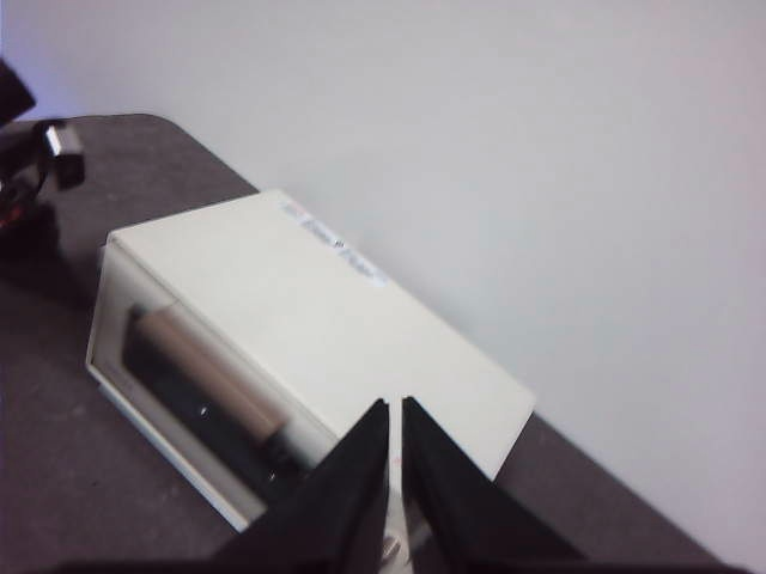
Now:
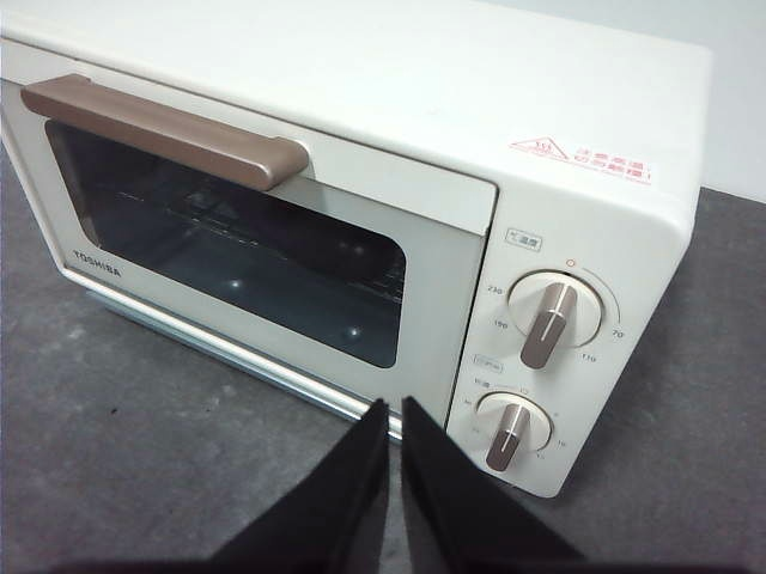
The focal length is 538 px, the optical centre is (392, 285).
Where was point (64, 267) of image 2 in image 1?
[90, 363]
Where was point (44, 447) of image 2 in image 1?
[43, 498]
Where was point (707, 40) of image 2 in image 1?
[571, 334]
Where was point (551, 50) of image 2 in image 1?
[444, 373]
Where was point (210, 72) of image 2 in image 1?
[256, 347]
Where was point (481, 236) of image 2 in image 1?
hidden
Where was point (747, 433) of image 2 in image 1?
out of view
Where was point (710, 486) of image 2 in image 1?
out of view
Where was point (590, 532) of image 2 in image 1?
out of view
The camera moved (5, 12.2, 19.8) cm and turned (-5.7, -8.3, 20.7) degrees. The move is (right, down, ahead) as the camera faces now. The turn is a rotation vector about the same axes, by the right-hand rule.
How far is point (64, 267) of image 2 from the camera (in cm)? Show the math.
In image 1: (90, 363)
Lens distortion: small
Without the rotation = (90, 363) rotated by (5.7, 8.3, -20.7) degrees = (221, 387)
Shift in x = 221 - 64 = 157 px
Pixels from centre = 221 - 392 = -171 px
Depth = (focal length * move right - pixels from centre * move ahead) / shift = (538 * 5 - (-171) * 19.8) / 157 = (2690 - (-3385.8)) / 157 = 6075.8 / 157 = 38.7 cm
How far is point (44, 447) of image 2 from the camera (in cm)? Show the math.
In image 1: (43, 498)
Lens distortion: small
Without the rotation = (43, 498) rotated by (5.7, 8.3, -20.7) degrees = (231, 511)
Shift in x = 231 - 44 = 187 px
Pixels from centre = 231 - 392 = -161 px
Depth = (focal length * move right - pixels from centre * move ahead) / shift = (538 * 5 - (-161) * 19.8) / 187 = (2690 - (-3187.8)) / 187 = 5877.8 / 187 = 31.4 cm
